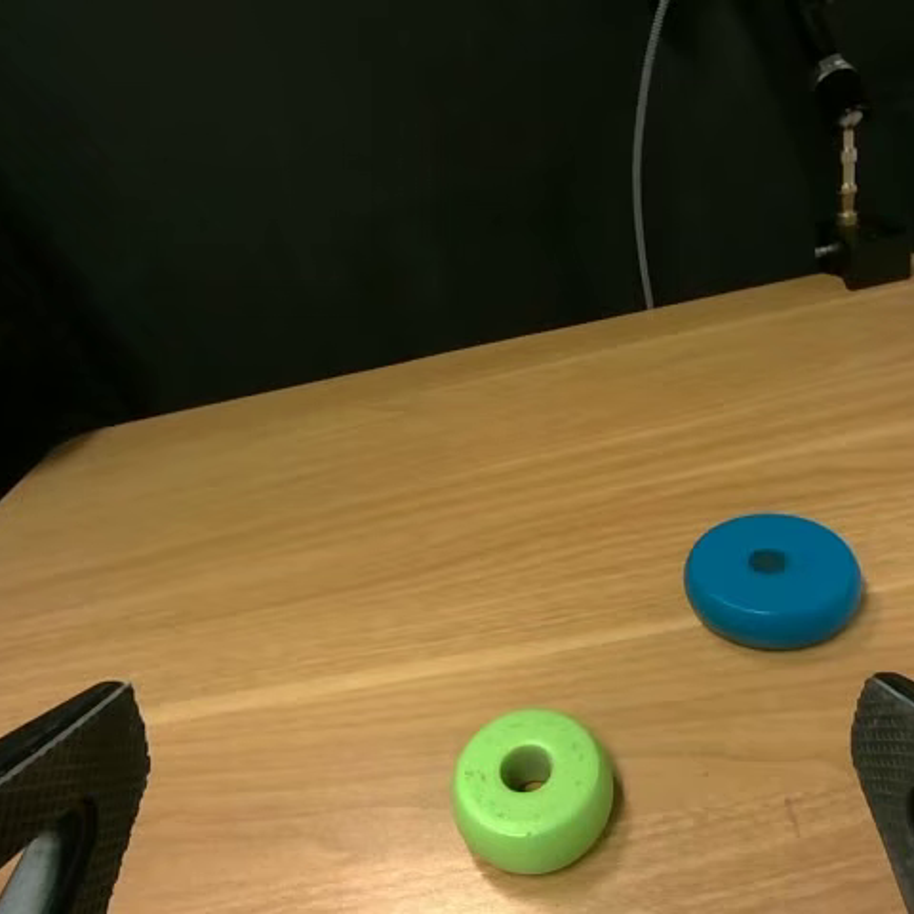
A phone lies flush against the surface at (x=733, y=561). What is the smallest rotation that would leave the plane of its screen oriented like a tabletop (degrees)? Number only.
2
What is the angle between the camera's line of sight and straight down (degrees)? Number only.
61
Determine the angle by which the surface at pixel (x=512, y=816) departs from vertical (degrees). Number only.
86
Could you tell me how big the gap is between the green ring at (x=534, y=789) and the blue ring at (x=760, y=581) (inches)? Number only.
2.8
